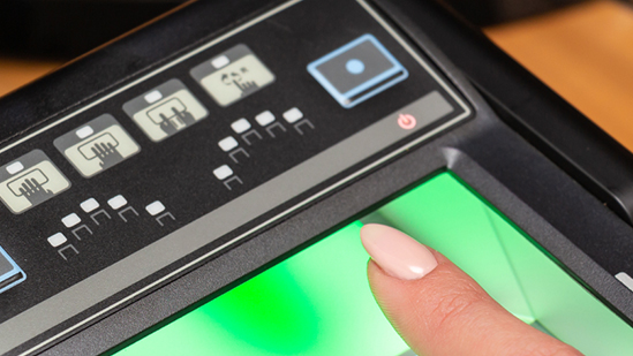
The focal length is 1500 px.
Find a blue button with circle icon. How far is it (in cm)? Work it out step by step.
Position in the image: (358, 70)
Edge pixels: (315, 77), (401, 65)
Size in the image = √((401 - 315)² + (77 - 65)²) = 87 px
Real size ≈ 1.7 cm
Distance = focal length × real size / size in the image = 1500 × 1.7 / 87 = 29.3 cm
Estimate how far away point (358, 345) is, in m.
0.282
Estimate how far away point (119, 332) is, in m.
0.264
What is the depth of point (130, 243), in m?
0.269
